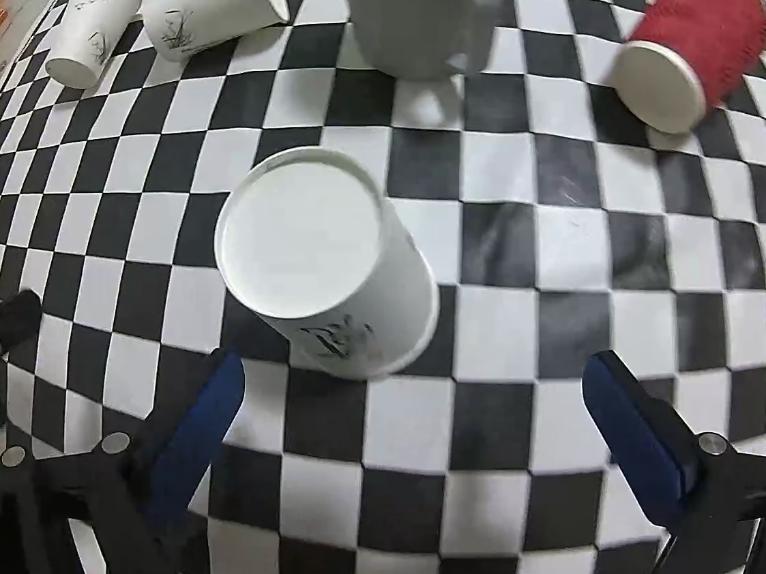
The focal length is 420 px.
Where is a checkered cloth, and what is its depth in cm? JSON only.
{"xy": [432, 505], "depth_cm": 16.6}
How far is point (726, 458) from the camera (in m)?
0.06
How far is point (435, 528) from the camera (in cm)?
16.2
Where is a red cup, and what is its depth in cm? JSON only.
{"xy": [701, 34], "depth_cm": 17.4}
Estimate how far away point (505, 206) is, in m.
0.21
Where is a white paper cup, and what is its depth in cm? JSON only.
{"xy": [314, 249], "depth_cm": 11.6}
